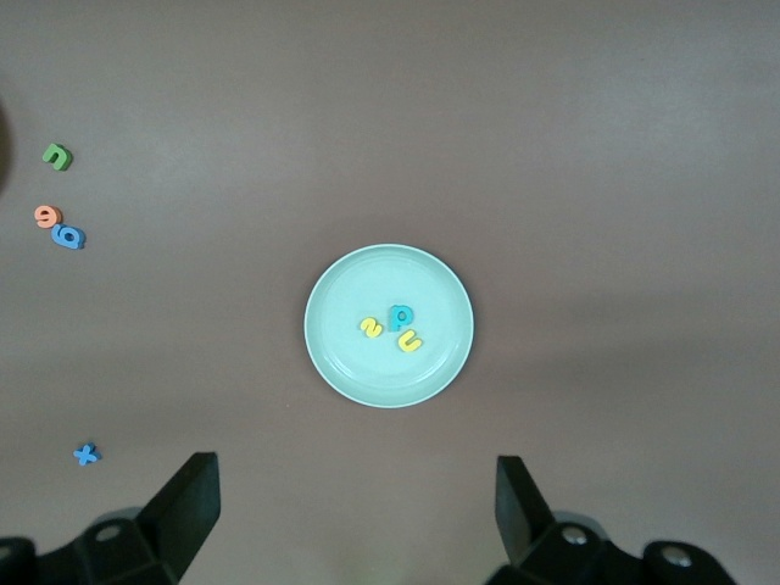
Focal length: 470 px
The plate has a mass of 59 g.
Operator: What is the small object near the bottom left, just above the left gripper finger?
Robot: A blue x-shaped piece
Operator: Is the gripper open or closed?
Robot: Open
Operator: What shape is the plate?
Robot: The plate is round.
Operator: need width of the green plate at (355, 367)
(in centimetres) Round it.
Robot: 20 centimetres
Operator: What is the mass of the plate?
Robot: 59 g
